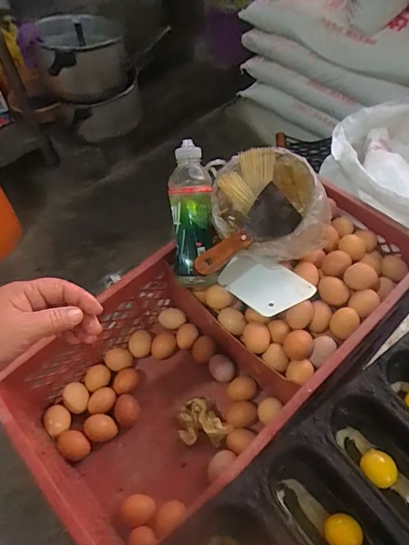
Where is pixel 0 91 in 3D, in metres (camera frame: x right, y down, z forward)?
(-0.789, -0.699, 1.611)

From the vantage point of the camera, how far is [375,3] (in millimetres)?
1283

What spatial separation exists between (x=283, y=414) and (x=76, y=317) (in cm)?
30.7

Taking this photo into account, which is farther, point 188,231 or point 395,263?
point 395,263

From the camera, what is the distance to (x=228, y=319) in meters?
0.678

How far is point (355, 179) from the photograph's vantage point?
0.793 meters

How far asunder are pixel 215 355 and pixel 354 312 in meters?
0.243

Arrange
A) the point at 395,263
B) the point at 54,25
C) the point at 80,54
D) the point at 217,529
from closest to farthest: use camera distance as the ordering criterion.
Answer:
the point at 217,529 < the point at 395,263 < the point at 80,54 < the point at 54,25

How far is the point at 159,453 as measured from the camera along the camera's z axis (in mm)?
680

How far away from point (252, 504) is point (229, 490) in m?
0.027

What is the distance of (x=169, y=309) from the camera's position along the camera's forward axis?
2.592 ft

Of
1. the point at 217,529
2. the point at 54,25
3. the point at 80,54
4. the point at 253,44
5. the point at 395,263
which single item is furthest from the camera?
the point at 253,44

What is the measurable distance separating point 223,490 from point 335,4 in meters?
1.549

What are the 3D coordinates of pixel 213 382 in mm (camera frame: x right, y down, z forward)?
(16, 189, 713)

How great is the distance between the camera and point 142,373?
0.761 meters

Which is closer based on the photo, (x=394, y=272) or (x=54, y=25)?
(x=394, y=272)

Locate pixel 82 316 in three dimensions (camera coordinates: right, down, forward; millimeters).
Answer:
(-112, 41, 383)

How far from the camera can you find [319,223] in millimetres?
630

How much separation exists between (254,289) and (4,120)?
1517 mm

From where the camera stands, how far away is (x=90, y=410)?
27.46 inches

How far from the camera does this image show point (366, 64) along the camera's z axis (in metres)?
1.383

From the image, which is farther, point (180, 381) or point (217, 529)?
point (180, 381)

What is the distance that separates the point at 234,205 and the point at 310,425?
35.4 centimetres
